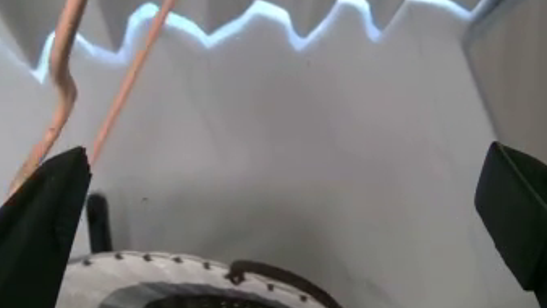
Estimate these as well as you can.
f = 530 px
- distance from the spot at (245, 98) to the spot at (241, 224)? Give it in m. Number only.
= 0.275
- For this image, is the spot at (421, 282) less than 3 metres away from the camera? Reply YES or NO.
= YES
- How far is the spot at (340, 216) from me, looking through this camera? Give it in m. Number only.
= 1.090
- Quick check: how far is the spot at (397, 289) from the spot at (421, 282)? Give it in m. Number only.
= 0.053
